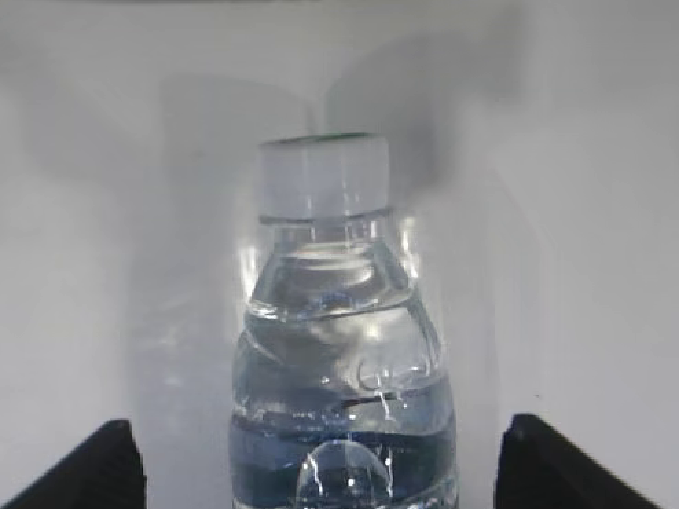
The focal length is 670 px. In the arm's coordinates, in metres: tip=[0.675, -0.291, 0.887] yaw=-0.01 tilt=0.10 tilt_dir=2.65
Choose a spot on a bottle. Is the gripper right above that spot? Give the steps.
Bottle: pixel (347, 445)
Where the gripper would land: (325, 352)
Error right in the image ≈ 0.005 m
Error up in the image ≈ -0.021 m
Image right, in the arm's axes = (cos(yaw), sin(yaw)) = (cos(-0.01), sin(-0.01)) = (1.000, -0.010)
Image up, in the arm's axes = (-sin(yaw), cos(yaw)) = (0.010, 1.000)
Move = error right * image right + error up * image up = 0.005 * (1.000, -0.010) + (-0.021) * (0.010, 1.000) = (0.005, -0.021) m
New position = tip + move = (0.675, -0.291) + (0.005, -0.021) = (0.680, -0.312) m
Distance to move = sqrt(0.005^2 + (-0.021)^2) = 0.022 m
Lined up (within 0.02 m)? 0.022 >= 0.02, so no
